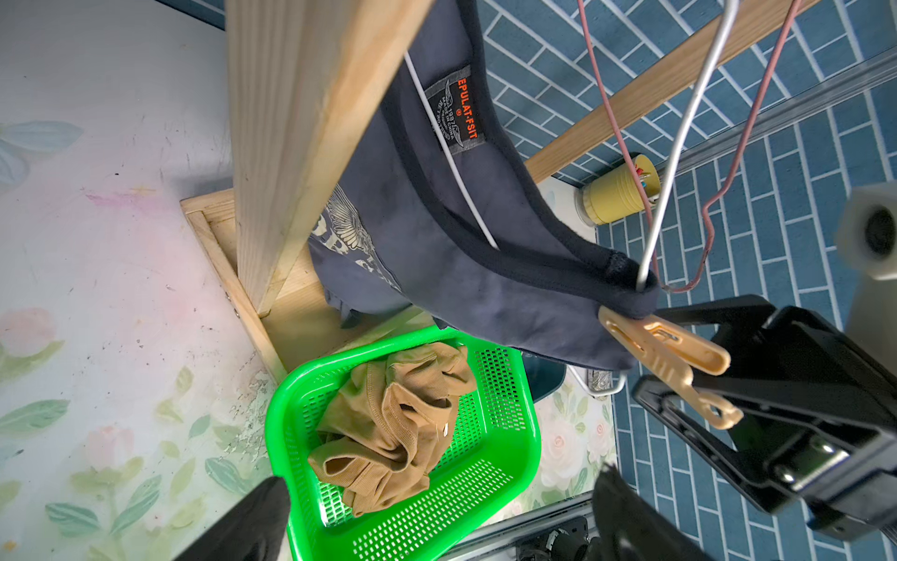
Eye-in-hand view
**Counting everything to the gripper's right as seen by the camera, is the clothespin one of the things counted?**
yes

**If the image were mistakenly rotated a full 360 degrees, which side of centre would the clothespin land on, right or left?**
right

